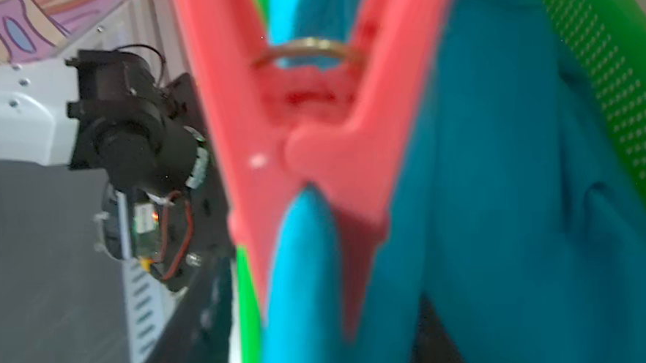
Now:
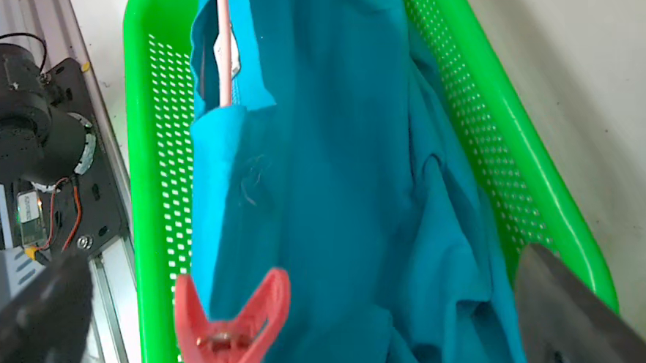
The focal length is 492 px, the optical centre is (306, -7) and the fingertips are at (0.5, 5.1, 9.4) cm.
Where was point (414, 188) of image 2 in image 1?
[571, 223]
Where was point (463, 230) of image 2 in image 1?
out of view
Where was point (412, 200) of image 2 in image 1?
[568, 237]
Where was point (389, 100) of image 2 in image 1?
[530, 116]
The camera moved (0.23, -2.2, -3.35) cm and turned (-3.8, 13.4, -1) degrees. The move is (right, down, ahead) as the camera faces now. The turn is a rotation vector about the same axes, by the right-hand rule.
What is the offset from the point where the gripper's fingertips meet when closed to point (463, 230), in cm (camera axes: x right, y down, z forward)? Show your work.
Match in image 1: out of view, so can't triangulate
Depth by eye ≈ 29.7 cm
Right of the camera ≈ 9.5 cm
Down from the camera ≈ 13.4 cm
Offset = (right, down, depth) − fingertips = (9.5, 13.4, 29.7) − (0.5, 5.1, 9.4) = (9.0, 8.3, 20.3) cm
Between the fingers? no
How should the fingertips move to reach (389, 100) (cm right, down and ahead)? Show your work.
Match in image 1: (530, 116)
Lens distortion: small
Corrected for the turn = (530, 116) rotated by (3.8, -13.4, 1) degrees = (399, 77)
Disparity in y = 77 − 100 = -23 px
Pixels from centre = 77 − (-7) = 84 px
Depth = (focal length × move down − pixels from centre × move ahead) / disparity = (492 × (-2.2) − 84 × (-3.35)) / (-23) = (-1082.4 − (-281.4)) / (-23) = -801 / (-23) = 34.8 cm
Right of the camera ≈ 5.8 cm
Down from the camera ≈ 7.1 cm
Offset = (right, down, depth) − fingertips = (5.8, 7.1, 34.8) − (0.5, 5.1, 9.4) = (5.3, 2.0, 25.4) cm
Between the fingers? no
